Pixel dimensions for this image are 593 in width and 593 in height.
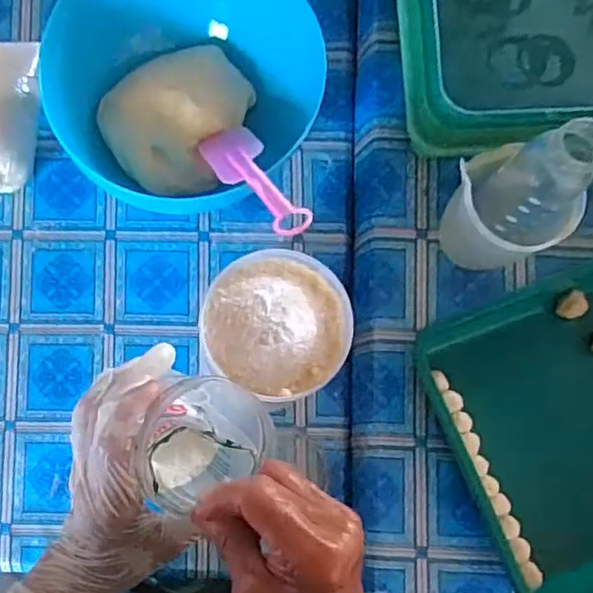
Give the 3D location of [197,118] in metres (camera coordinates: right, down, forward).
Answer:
(-0.095, -0.158, 0.588)

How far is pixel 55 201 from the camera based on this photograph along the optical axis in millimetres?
604

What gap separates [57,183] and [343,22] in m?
0.345

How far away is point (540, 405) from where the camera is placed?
0.638 meters

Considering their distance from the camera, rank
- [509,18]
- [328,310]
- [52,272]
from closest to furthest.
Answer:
[328,310], [52,272], [509,18]

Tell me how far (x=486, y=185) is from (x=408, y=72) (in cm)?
12.5

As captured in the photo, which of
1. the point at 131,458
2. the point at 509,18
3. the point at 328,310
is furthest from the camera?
the point at 509,18

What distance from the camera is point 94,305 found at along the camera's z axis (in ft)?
1.918

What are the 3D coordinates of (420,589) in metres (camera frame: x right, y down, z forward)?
(0.109, 0.261, 0.529)

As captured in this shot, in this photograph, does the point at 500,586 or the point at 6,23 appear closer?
the point at 500,586

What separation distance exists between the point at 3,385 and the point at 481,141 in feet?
1.585

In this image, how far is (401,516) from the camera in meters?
0.546

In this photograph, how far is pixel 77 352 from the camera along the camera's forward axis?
56.5 centimetres

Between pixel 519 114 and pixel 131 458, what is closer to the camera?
pixel 131 458

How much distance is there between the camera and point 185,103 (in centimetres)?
58.5

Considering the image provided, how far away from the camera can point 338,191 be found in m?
0.663

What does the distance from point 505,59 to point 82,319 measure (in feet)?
1.484

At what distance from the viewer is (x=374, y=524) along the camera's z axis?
54.4 centimetres

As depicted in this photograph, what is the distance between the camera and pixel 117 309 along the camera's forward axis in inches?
23.20

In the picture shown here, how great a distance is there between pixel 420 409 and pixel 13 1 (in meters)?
0.591

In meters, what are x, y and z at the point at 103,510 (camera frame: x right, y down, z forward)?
(-0.112, 0.124, 0.325)

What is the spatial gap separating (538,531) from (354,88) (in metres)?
0.484

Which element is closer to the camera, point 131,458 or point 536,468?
point 131,458
